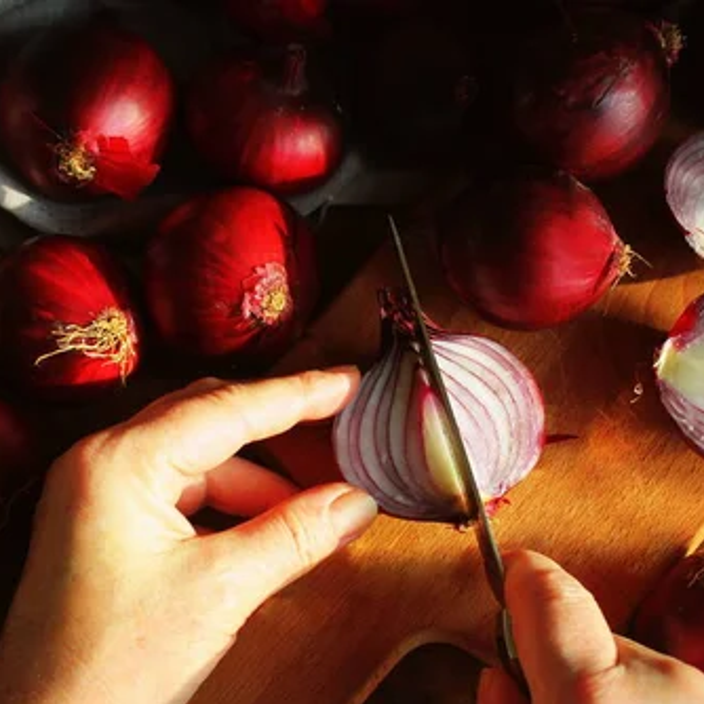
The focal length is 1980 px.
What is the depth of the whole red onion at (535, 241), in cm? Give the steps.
Edges: (439, 255), (635, 255)
Real span ≈ 6.9 cm
Span in pixels = 635 - 439 = 196 px
Distance from the camera = focal length * real span / span in pixels = 1980 * 6.9 / 196 = 69.7 cm
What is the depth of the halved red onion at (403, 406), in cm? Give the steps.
Edges: (360, 382), (533, 469)
Real span ≈ 7.0 cm
Span in pixels = sqrt((533 - 360)^2 + (469 - 382)^2) = 194 px
Distance from the camera = focal length * real span / span in pixels = 1980 * 7.0 / 194 = 71.4 cm
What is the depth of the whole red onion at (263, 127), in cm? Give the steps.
Edges: (185, 118), (341, 118)
Real span ≈ 5.6 cm
Span in pixels = 341 - 185 = 156 px
Distance from the camera = focal length * real span / span in pixels = 1980 * 5.6 / 156 = 71.1 cm
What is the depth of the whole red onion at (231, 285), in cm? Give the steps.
Edges: (236, 186), (236, 362)
Real span ≈ 6.2 cm
Span in pixels = 362 - 186 = 176 px
Distance from the camera = focal length * real span / span in pixels = 1980 * 6.2 / 176 = 69.8 cm
